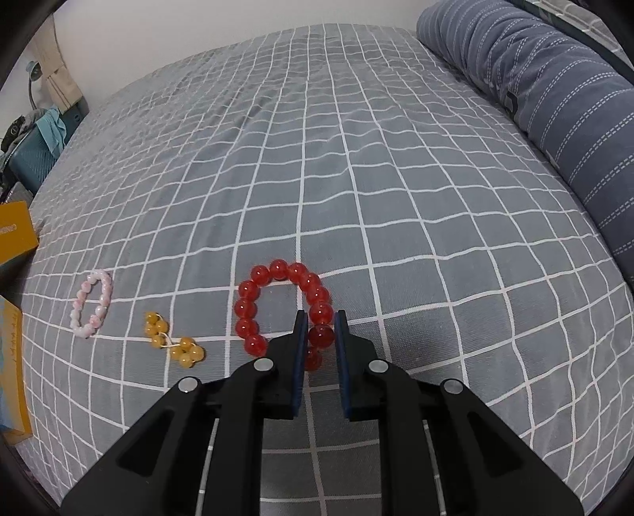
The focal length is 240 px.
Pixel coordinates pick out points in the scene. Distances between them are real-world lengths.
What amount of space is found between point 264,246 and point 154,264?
108mm

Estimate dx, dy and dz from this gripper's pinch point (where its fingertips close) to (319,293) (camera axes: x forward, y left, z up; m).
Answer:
(0.018, 0.004, 0.016)

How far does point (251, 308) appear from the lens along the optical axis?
0.15m

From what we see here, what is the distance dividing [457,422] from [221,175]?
281mm

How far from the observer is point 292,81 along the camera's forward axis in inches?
15.92

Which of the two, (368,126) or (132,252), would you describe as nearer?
(132,252)

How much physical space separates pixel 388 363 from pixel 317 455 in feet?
0.27

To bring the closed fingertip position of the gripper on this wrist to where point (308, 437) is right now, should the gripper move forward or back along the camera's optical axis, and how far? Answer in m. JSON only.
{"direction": "back", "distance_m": 0.018}

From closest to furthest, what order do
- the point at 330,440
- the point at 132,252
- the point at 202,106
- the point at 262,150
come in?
the point at 330,440 < the point at 132,252 < the point at 262,150 < the point at 202,106

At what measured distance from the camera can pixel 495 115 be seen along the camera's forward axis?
314 millimetres

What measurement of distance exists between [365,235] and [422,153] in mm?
139

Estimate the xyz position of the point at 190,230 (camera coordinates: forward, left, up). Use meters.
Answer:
(0.200, 0.122, 0.027)

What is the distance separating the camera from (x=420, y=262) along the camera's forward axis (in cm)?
16.4

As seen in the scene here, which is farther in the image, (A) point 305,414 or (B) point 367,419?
(A) point 305,414

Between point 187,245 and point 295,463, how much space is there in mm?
187

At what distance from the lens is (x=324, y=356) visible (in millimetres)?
136

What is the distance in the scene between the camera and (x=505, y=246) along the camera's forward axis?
16.0 cm

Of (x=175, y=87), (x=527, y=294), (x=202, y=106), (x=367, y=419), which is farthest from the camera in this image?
(x=175, y=87)

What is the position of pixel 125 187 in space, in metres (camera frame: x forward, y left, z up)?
(0.267, 0.300, 0.107)

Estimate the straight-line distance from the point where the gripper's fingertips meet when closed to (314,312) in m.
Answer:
0.01

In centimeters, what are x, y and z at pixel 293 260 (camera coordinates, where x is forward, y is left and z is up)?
(17.4, 2.2, -0.1)

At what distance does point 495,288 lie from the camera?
0.472ft

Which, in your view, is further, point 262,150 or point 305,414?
point 262,150

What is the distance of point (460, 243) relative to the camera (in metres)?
0.17

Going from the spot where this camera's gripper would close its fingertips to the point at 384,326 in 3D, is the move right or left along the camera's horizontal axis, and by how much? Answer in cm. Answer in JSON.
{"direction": "right", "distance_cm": 3.6}

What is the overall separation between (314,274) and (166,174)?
26.1 centimetres

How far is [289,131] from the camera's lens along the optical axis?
11.37 inches
